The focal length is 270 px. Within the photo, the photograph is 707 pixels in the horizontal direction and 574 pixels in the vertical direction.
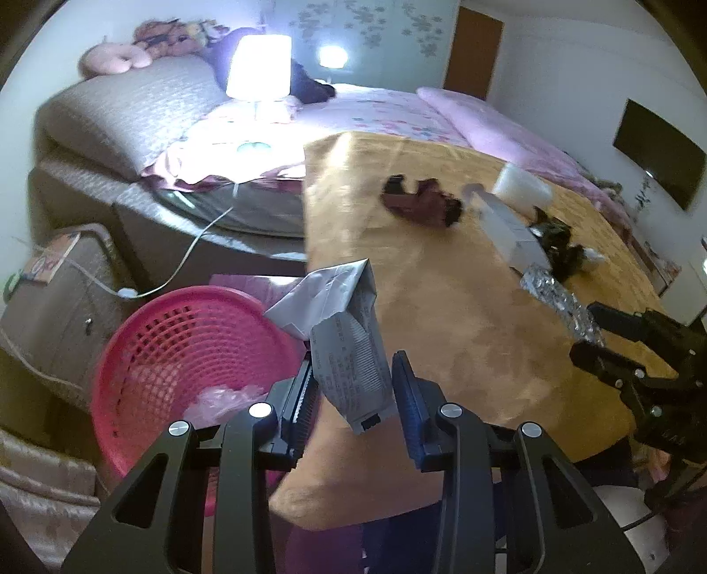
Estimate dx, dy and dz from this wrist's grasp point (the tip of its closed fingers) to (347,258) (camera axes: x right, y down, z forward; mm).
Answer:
(-4, -62, 75)

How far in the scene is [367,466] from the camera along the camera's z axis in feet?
0.40

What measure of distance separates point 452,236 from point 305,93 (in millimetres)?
1360

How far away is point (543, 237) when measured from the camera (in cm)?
21.5

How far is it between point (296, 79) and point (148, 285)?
1.19 metres

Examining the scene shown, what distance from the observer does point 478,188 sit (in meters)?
0.26

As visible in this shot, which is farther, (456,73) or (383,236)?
(456,73)

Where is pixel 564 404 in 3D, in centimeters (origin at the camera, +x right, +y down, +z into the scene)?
(15.2, 7.9, 14.0)

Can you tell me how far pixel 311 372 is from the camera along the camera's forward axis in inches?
4.06

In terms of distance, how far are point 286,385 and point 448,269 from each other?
6.34 inches

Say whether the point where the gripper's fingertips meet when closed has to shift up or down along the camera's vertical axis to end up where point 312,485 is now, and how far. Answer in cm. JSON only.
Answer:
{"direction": "down", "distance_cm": 7.2}

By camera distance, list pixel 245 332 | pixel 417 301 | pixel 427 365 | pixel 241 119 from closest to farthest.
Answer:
pixel 427 365, pixel 417 301, pixel 245 332, pixel 241 119

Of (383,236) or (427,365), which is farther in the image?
(383,236)

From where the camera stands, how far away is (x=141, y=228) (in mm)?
571

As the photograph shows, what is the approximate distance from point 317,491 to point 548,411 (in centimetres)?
15.5

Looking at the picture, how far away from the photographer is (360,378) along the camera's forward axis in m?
0.10

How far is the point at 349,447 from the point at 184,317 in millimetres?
220

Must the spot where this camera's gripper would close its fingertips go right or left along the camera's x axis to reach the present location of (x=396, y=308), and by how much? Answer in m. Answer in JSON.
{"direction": "right", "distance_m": 0.029}

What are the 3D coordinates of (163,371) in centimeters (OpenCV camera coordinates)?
(-21.7, 8.8, 24.8)

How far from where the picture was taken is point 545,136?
7.086ft

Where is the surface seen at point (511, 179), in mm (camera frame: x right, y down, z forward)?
(203, -147, 285)

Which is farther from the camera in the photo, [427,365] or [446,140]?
[446,140]

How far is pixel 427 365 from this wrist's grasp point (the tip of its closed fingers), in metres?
0.05

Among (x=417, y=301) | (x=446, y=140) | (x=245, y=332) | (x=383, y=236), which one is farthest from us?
(x=446, y=140)

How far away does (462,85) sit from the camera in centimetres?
271.2

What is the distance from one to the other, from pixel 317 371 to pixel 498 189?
1.108ft

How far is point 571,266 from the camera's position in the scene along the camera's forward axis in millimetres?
199
